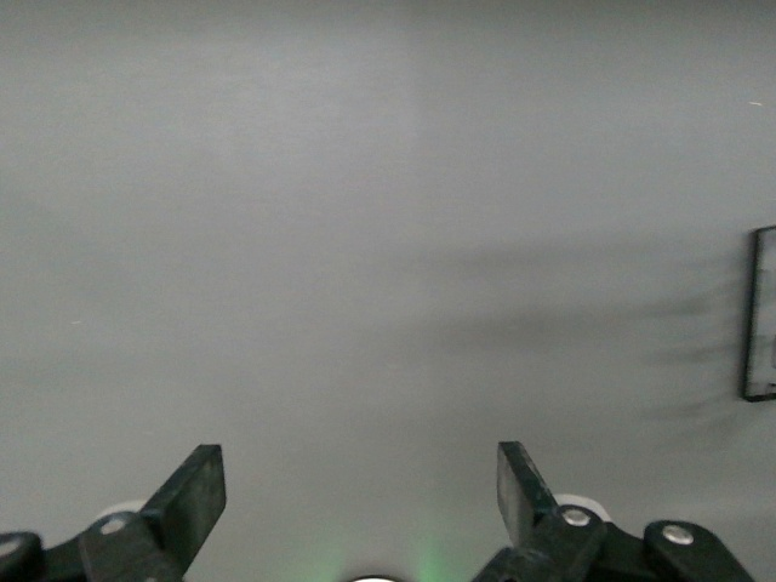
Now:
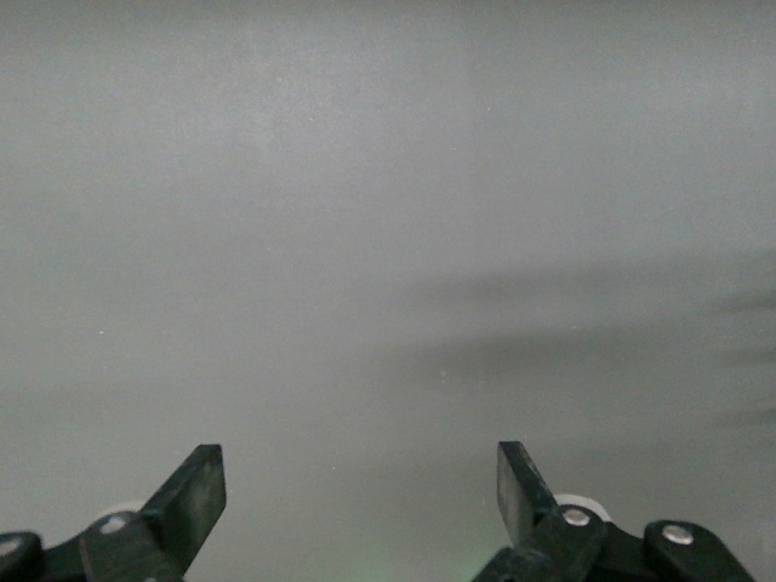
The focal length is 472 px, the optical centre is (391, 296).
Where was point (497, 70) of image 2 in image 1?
[447, 89]
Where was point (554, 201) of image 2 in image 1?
[498, 212]
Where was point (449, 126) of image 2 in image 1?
[402, 140]
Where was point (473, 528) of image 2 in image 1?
[422, 504]
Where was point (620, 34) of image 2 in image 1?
[561, 59]
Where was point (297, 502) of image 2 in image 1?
[262, 478]
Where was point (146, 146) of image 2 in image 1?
[119, 150]
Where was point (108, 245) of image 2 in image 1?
[84, 241]
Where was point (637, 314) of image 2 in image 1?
[573, 316]
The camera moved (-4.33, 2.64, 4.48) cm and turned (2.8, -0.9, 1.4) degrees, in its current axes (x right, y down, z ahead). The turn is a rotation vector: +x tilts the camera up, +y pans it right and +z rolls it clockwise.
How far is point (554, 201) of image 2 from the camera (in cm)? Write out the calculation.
Match in image 1: (498, 212)
Lens distortion: small
Without the rotation = (498, 212) rotated by (-2.8, 0.9, -1.4) degrees = (503, 233)
Parallax in x = 503 − 554 = -51 px
Pixels from centre = 503 − 391 = 112 px
Depth = (focal length × move right − pixels from centre × move ahead) / parallax = (472 × (-4.33) − 112 × 4.48) / (-51) = (-2043.76 − 501.76) / (-51) = -2545.52 / (-51) = 49.9 cm
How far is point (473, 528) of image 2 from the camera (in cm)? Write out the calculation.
Match in image 1: (422, 504)
Lens distortion: small
Without the rotation = (422, 504) rotated by (-2.8, 0.9, -1.4) degrees = (436, 532)
Parallax in x = 436 − 473 = -37 px
Pixels from centre = 436 − 391 = 45 px
Depth = (focal length × move right − pixels from centre × move ahead) / parallax = (472 × (-4.33) − 45 × 4.48) / (-37) = (-2043.76 − 201.6) / (-37) = -2245.36 / (-37) = 60.7 cm
